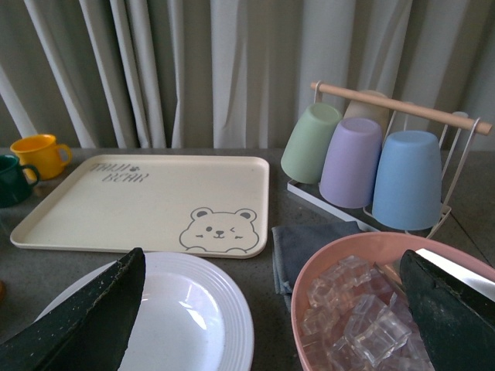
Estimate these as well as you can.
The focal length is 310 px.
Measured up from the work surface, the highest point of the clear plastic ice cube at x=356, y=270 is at 78 mm.
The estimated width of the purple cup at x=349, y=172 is 64 mm.
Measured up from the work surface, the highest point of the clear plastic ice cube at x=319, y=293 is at 77 mm.
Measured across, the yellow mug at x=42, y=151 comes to 93 mm.
